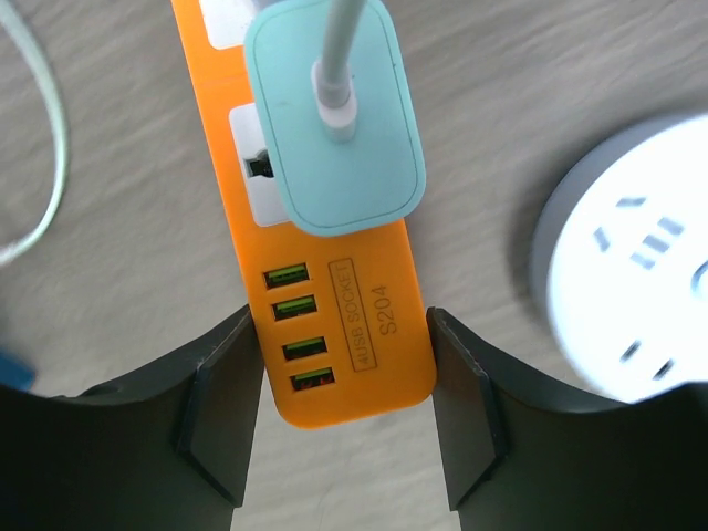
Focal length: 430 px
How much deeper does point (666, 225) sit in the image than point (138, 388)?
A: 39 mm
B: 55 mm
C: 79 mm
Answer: B
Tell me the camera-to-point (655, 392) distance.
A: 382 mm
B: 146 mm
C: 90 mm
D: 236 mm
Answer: B
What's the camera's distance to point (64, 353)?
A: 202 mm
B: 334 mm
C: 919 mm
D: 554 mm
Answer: A
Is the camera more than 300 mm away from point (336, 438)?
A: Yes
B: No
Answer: B
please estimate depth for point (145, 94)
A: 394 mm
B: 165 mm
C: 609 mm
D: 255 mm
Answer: B
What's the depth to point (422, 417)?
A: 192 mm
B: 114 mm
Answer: A
